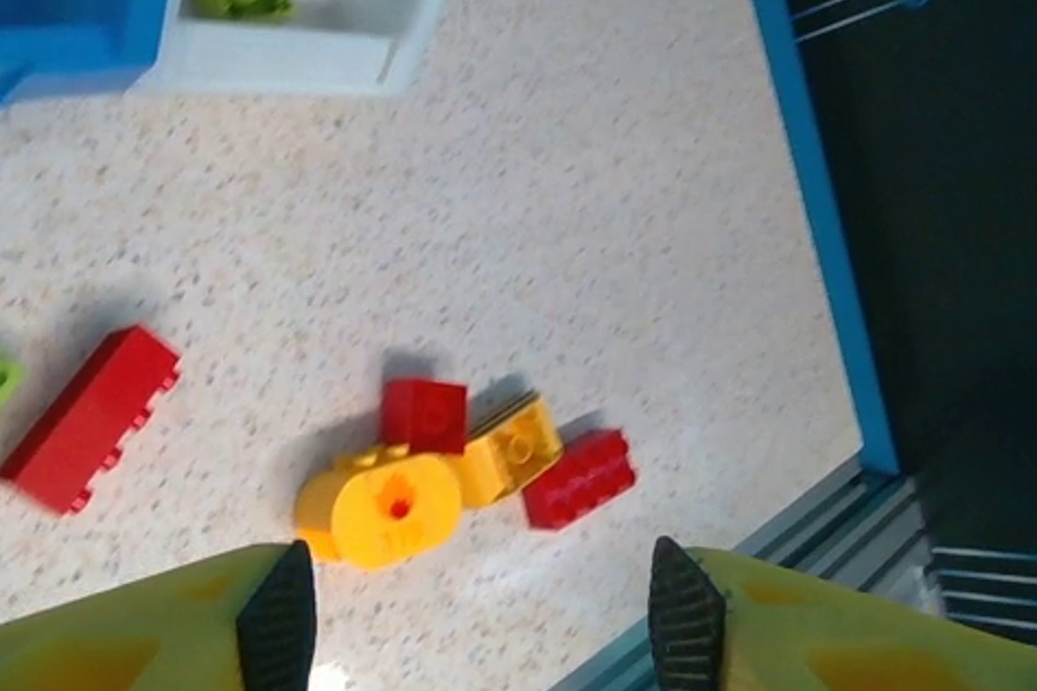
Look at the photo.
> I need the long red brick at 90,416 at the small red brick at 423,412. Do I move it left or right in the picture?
right
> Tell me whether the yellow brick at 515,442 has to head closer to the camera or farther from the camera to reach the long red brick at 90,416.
closer
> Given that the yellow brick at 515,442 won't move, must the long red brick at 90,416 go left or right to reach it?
right
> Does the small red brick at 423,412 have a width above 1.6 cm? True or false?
true
